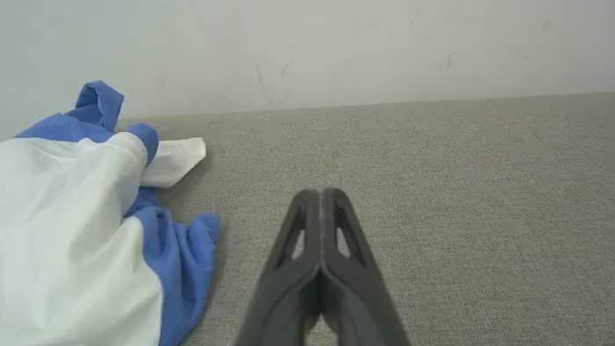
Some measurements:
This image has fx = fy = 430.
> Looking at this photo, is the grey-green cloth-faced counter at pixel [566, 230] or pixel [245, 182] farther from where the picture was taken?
Pixel [245, 182].
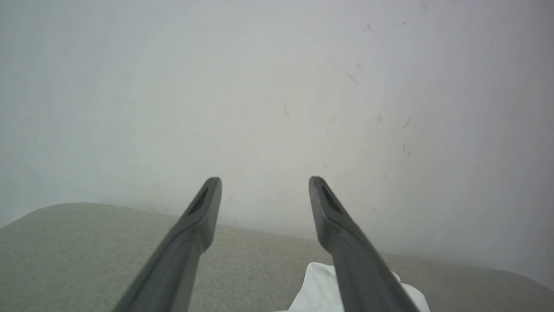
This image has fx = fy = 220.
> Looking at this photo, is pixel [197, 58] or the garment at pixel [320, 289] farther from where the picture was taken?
Pixel [197, 58].
